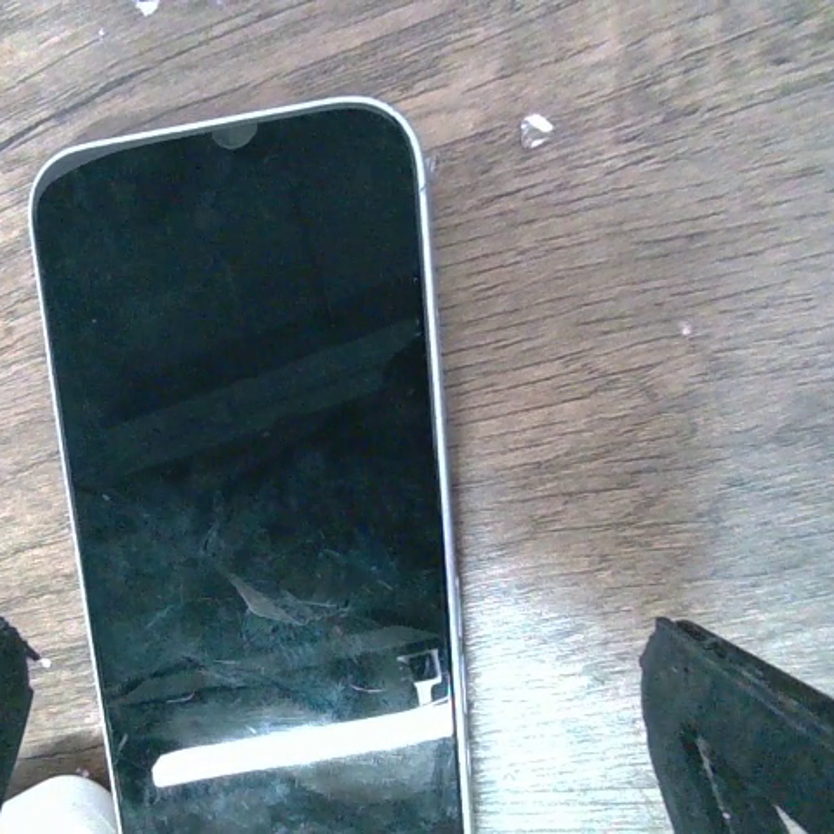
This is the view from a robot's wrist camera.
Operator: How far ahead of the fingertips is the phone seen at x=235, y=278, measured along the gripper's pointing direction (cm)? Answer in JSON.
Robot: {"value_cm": 4.2}
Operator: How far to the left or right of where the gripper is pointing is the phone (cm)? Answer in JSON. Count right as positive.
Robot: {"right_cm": -1.7}
